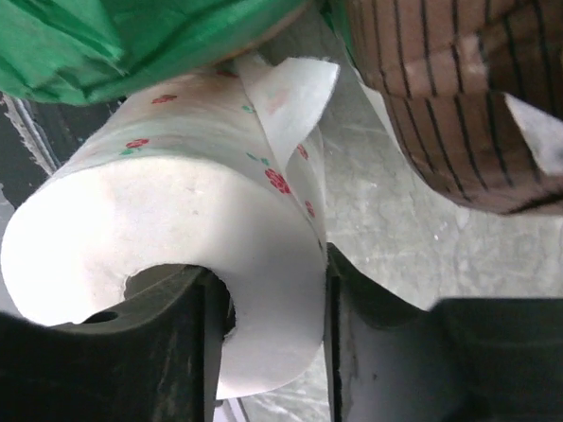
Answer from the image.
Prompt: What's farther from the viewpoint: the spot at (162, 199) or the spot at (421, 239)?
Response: The spot at (421, 239) lies farther out.

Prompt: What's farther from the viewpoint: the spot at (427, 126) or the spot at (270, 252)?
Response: The spot at (270, 252) lies farther out.

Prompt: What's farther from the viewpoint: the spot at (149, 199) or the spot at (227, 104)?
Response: The spot at (227, 104) lies farther out.

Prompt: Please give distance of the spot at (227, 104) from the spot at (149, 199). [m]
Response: Estimated: 0.047m.

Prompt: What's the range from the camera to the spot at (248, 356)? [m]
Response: Depth: 0.126m.

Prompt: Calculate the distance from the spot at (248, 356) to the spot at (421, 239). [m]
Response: I'd say 0.154m.

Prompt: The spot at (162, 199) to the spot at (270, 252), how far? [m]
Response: I get 0.033m.

